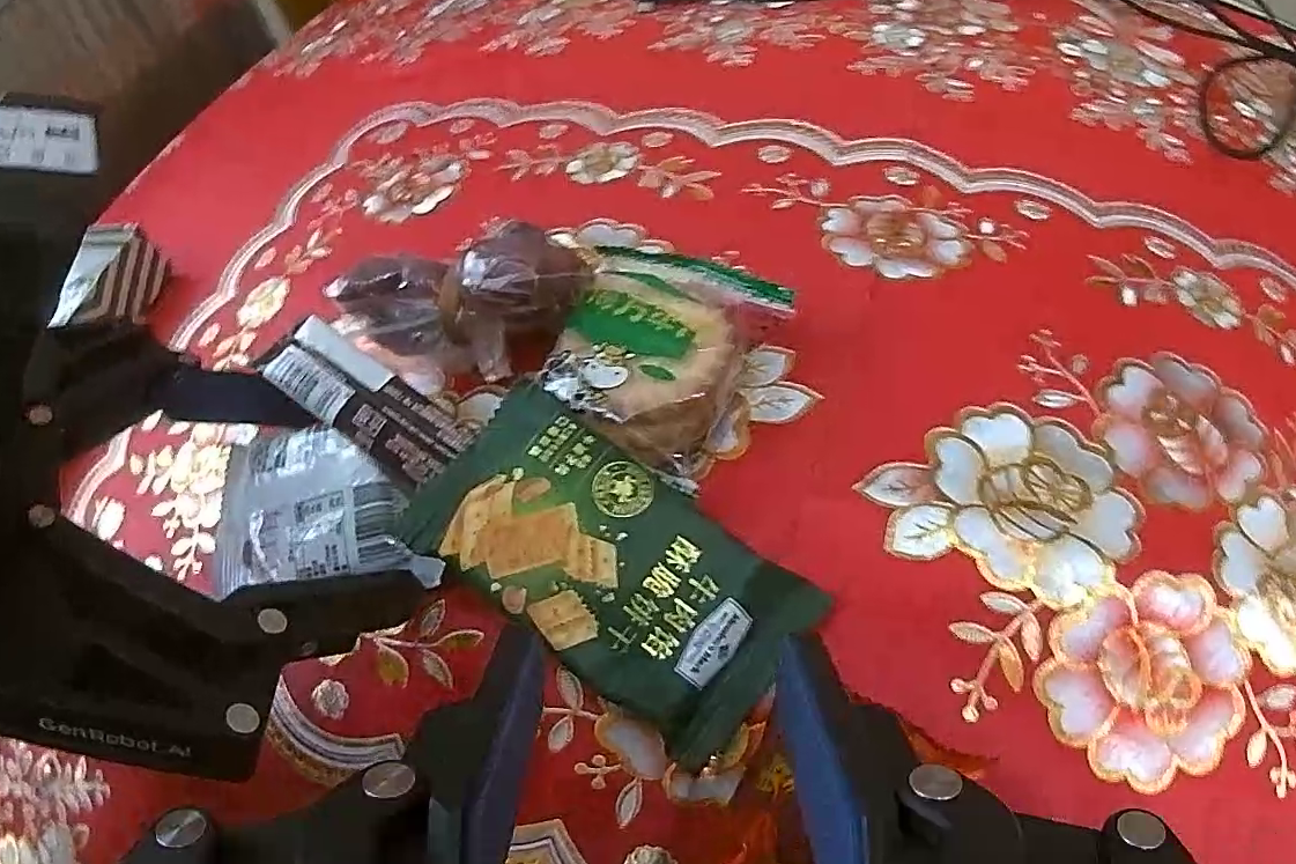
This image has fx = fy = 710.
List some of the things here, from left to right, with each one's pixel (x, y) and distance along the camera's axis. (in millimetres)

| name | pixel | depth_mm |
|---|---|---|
| brown wrapped snack | [513, 281] | 180 |
| green snack packet | [644, 597] | 159 |

